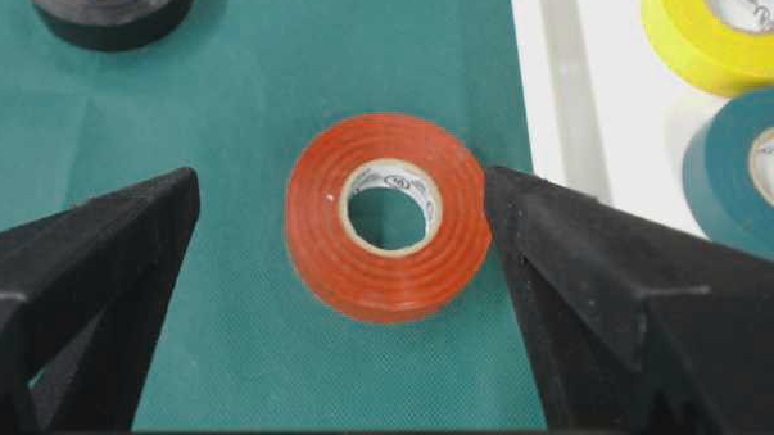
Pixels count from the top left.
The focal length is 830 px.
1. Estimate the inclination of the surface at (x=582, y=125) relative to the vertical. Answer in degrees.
89 degrees.
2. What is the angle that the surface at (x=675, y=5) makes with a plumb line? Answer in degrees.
85 degrees.
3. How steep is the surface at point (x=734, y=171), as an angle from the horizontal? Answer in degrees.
1 degree.
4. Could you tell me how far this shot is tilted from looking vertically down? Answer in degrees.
23 degrees.
